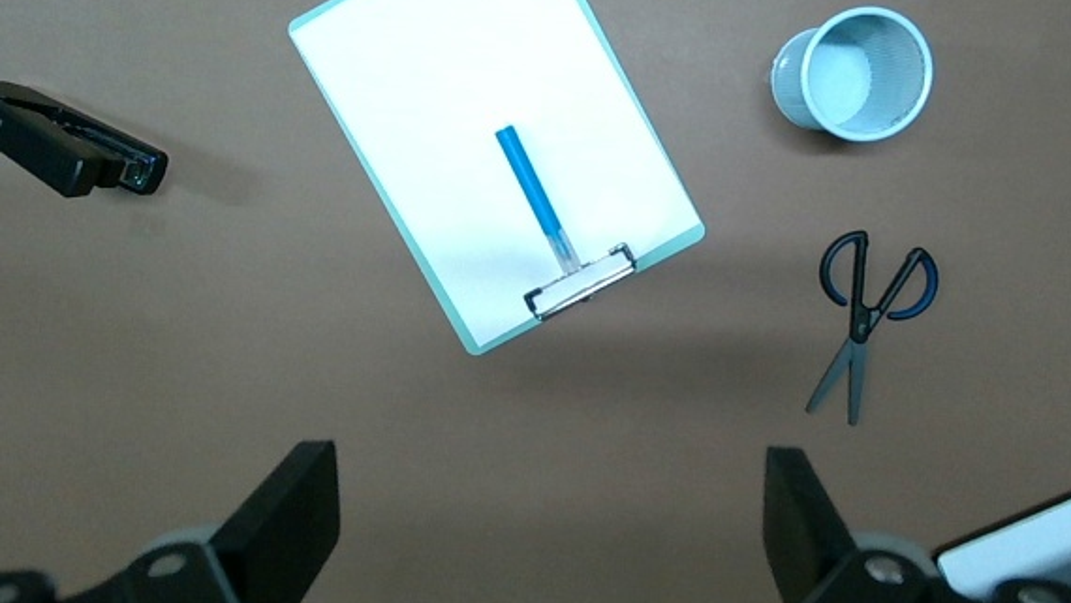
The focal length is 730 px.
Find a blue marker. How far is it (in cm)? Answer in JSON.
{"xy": [508, 136], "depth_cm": 57.5}
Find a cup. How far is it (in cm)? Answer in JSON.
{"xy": [853, 76], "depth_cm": 57.6}
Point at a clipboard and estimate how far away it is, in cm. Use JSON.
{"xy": [474, 38], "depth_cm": 58.0}
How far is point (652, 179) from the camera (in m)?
0.591
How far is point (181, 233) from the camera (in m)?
0.598
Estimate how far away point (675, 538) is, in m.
0.623
